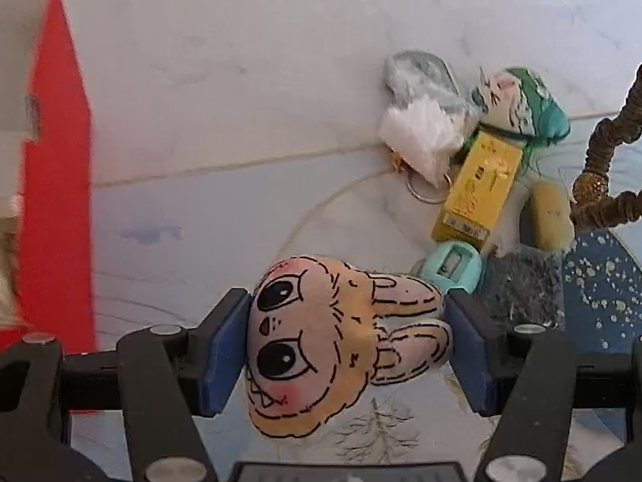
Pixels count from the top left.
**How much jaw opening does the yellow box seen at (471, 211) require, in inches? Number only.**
1.3

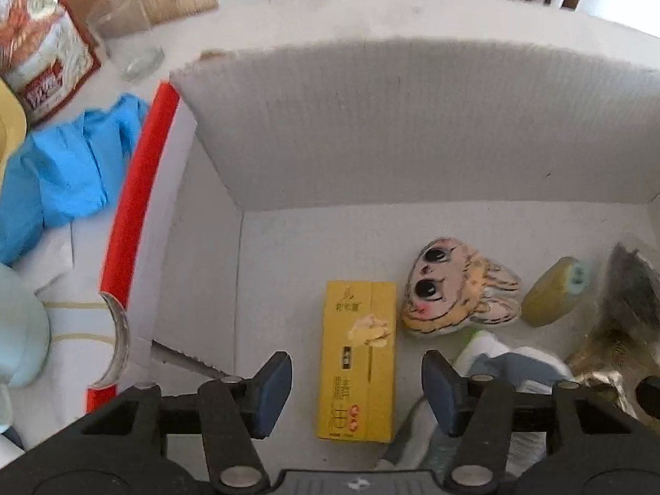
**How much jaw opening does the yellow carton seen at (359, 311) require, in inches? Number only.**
1.2

